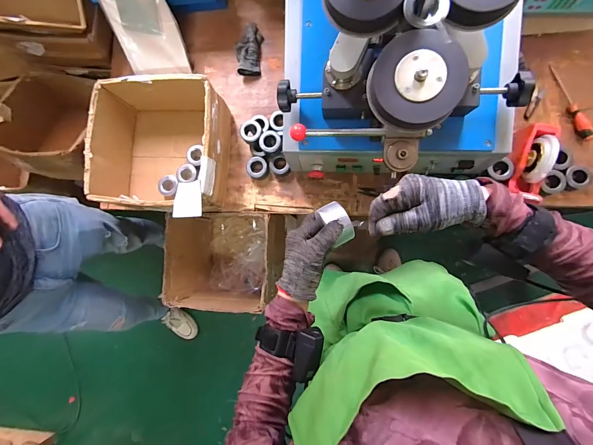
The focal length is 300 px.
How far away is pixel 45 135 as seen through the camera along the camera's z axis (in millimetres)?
1119

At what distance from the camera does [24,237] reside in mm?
622

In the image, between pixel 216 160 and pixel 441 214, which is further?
pixel 216 160

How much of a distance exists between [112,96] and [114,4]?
242 mm

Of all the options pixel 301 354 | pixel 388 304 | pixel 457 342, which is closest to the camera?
pixel 457 342

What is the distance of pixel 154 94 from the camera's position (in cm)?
79.4

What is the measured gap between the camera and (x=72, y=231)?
0.751 metres

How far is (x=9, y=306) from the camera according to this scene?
2.084 feet

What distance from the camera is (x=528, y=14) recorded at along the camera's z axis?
0.780m

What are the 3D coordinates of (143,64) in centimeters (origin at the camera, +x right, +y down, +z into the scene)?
(-45.9, -47.5, 88.8)

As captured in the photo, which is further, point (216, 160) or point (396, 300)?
point (216, 160)

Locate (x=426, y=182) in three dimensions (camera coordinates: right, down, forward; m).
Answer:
(0.149, -0.046, 0.340)

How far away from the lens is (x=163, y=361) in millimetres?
1647

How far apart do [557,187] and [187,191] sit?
3.042 ft

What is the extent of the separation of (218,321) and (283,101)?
1276mm

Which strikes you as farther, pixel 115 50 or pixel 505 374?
pixel 115 50

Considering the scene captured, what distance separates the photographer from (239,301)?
979 mm

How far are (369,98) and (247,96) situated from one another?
1.751 feet

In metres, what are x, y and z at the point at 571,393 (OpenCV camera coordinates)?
(0.217, 0.135, 0.234)

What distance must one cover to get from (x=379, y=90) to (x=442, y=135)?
285 mm

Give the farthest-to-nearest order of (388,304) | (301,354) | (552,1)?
(552,1)
(388,304)
(301,354)

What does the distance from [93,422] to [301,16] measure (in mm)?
2221

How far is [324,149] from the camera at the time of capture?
26.87 inches
